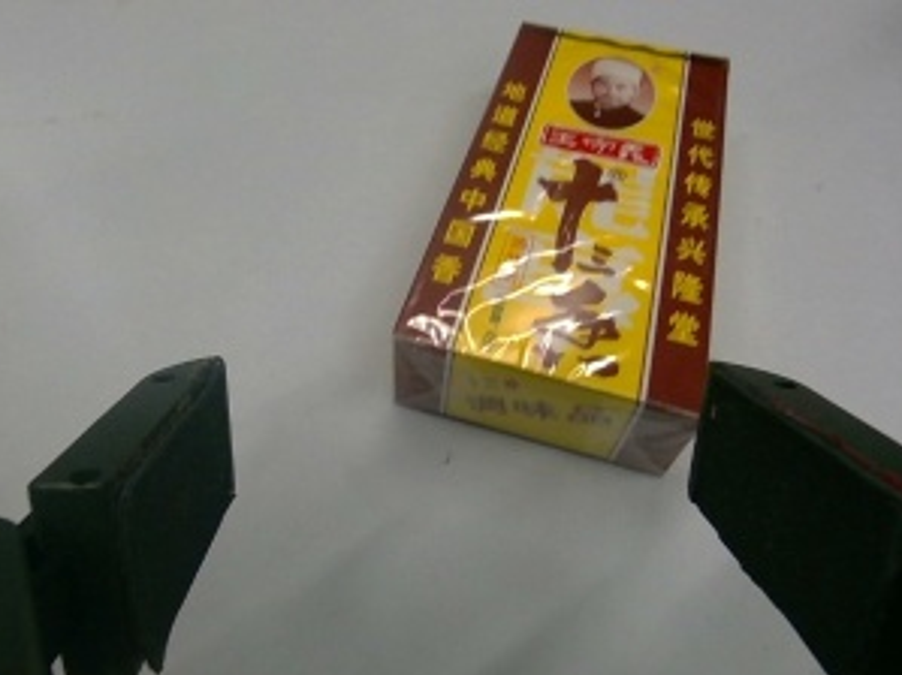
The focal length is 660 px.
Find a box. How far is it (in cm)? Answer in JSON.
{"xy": [550, 329], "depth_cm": 12.8}
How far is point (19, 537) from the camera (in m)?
0.06
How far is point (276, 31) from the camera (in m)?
0.23
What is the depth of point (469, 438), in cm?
14.1
